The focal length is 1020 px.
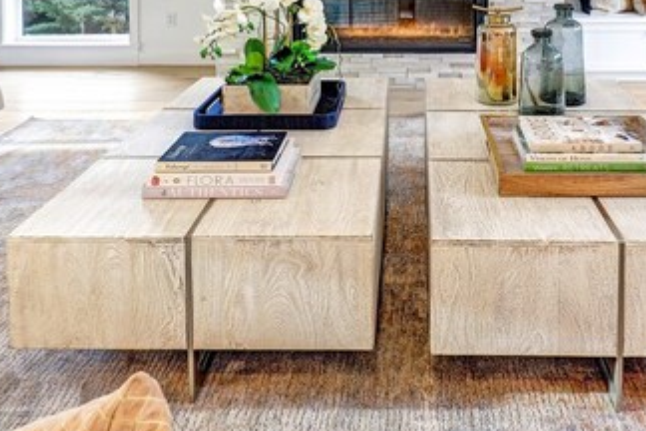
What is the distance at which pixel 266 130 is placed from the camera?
3.25 metres

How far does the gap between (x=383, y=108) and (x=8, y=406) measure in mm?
1801

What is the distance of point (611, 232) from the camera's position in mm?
2243

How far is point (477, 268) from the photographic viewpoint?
2.21 metres

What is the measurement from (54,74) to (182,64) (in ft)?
3.21

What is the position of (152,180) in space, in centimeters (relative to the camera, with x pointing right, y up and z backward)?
(-42, 9, -255)

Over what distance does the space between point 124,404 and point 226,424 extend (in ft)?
5.63

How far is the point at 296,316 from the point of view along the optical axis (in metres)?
2.29

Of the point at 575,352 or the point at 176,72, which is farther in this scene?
the point at 176,72

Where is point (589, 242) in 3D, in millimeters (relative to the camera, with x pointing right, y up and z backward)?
(577, -59, -2186)

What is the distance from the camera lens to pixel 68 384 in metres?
2.48

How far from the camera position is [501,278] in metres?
2.21

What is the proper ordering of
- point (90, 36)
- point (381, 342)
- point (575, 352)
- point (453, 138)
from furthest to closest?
point (90, 36), point (453, 138), point (381, 342), point (575, 352)

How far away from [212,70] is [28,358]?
5.34m

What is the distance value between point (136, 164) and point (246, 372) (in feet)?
2.44

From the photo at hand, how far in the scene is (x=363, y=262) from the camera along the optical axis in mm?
2263

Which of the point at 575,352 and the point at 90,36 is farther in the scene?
the point at 90,36

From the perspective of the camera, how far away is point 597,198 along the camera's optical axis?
2504 millimetres

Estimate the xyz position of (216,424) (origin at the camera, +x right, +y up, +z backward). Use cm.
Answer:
(-23, -45, -227)

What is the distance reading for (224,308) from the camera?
2294mm

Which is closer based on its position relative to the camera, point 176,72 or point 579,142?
point 579,142

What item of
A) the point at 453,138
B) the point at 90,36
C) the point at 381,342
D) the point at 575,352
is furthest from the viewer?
the point at 90,36

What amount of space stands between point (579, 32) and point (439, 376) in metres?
1.53
